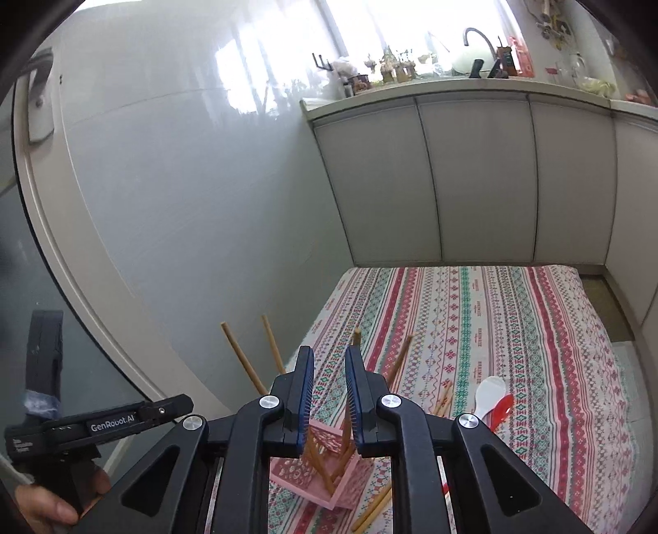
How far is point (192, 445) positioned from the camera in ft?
0.178

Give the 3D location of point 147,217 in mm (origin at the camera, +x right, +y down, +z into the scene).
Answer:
(-344, -135, 372)

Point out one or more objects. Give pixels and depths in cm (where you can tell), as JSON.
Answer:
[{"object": "chopstick", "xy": [346, 426]}, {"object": "pink holder", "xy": [329, 464]}, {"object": "striped cloth", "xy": [494, 329], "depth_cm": 37.3}]

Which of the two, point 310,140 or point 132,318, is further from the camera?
point 310,140

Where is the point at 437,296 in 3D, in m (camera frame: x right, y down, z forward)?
(0.217, 0.015, 0.485)

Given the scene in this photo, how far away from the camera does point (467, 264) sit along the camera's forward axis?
935 mm

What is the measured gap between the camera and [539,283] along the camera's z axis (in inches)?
15.84

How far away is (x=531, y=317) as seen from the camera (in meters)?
0.353

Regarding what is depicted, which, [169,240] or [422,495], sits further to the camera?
[169,240]

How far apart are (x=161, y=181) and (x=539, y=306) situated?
774mm

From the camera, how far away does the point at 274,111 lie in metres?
0.651

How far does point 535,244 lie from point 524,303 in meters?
0.592

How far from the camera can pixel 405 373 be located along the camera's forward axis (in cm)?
37.0

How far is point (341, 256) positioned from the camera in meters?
1.071

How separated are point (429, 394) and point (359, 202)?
821mm

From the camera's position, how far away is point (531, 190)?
63.7 cm

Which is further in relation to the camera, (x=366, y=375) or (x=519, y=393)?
(x=519, y=393)

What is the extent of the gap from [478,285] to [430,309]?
12.8cm
